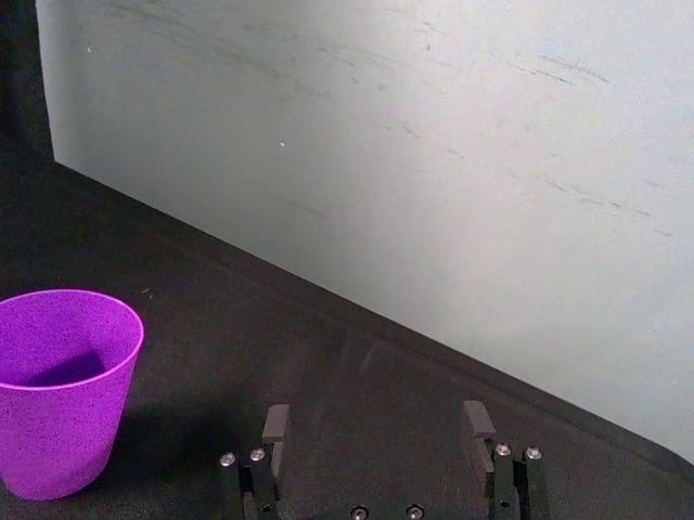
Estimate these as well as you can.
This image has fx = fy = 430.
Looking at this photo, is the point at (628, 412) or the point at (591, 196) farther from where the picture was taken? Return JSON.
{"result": "point at (628, 412)"}
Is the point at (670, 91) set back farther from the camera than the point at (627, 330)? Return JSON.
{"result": false}
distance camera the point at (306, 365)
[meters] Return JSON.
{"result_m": 0.336}
